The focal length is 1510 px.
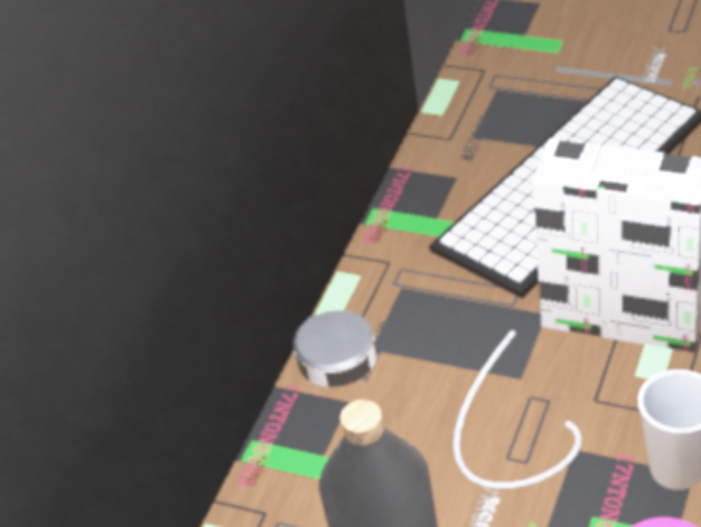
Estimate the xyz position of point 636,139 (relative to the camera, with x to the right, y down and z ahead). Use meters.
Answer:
(0.332, -0.144, 1.746)

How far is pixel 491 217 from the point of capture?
1.687 metres

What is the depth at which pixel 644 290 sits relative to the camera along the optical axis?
149.0cm

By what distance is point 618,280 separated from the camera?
58.77 inches

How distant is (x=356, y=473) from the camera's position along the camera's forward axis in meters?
1.138

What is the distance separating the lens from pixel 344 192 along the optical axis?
2.378 m

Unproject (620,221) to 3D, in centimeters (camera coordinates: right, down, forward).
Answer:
(25.8, -4.1, 143.4)

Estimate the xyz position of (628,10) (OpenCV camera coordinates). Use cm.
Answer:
(36.1, -32.8, 195.3)

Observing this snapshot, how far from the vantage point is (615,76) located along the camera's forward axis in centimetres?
183.9

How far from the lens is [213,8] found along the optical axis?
185.5 centimetres

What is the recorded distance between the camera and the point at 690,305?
148.2 cm

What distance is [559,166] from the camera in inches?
57.00
